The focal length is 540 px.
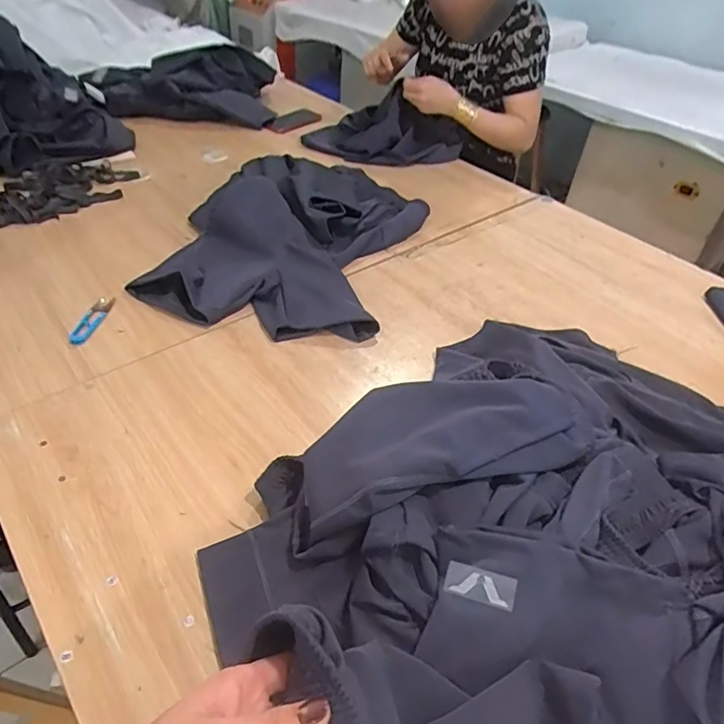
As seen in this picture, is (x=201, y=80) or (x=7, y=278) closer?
(x=7, y=278)

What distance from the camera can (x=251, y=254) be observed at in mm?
923

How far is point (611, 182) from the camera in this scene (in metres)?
1.86

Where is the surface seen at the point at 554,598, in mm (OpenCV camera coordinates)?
(154, 191, 428)

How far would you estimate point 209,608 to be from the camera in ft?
1.67

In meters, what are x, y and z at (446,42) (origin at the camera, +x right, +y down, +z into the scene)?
(0.201, -0.766, 1.333)

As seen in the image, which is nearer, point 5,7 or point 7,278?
point 7,278

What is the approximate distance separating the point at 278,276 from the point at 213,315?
0.13 m

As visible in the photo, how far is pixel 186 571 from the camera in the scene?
533 mm

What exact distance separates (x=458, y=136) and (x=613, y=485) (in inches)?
40.22

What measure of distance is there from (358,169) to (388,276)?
378 millimetres

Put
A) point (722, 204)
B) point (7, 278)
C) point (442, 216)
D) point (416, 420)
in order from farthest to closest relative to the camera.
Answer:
1. point (722, 204)
2. point (442, 216)
3. point (7, 278)
4. point (416, 420)

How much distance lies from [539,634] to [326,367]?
0.46m

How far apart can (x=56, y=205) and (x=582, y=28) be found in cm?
215.3

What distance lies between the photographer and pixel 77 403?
0.69 meters

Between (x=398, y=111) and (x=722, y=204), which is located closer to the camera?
(x=398, y=111)

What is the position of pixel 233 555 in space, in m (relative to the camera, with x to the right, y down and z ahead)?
(-0.133, 0.200, 0.541)

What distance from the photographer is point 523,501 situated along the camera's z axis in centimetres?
49.7

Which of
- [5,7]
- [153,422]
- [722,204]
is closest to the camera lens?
[153,422]

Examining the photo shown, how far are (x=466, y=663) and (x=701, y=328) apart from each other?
2.394 feet

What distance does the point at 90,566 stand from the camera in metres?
0.53

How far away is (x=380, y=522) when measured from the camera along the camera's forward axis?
491 millimetres

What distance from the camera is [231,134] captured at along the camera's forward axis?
130.5 cm
